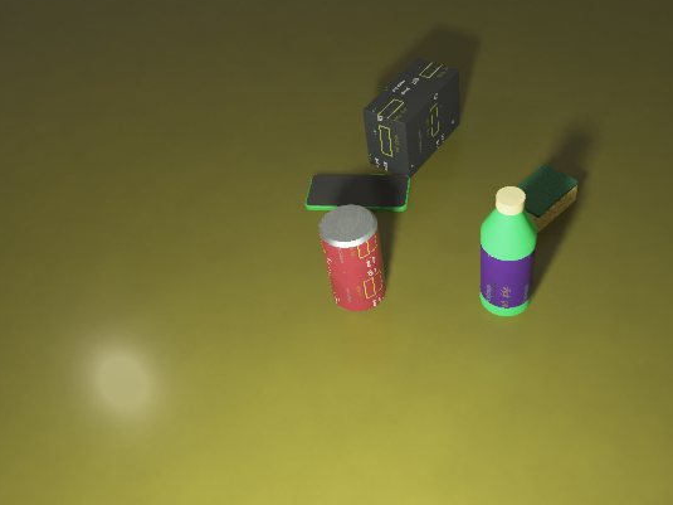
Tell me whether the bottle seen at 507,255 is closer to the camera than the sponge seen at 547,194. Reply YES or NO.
YES

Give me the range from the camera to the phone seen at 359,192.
about 39.3 inches

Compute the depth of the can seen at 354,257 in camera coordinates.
about 31.2 inches

